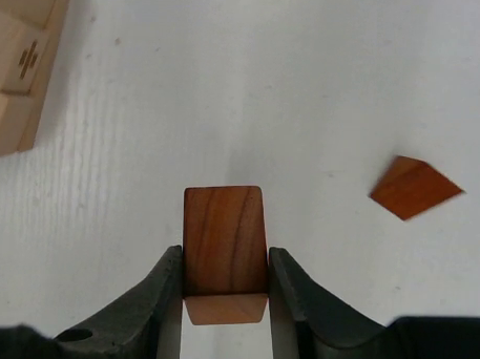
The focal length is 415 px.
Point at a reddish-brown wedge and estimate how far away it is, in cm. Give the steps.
Position in the image: (414, 187)
Endpoints: (385, 170), (435, 206)
Span in the image = √((435 − 385)² + (206 − 170)²) = 62 px
True span ≈ 3.4 cm
Distance from the camera = focal length × true span / span in the image = 415 × 3.4 / 62 = 22.8 cm
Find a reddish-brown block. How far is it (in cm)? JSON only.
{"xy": [223, 215], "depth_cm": 15.5}
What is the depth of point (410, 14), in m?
0.218
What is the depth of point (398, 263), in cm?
24.7
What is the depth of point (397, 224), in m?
0.242
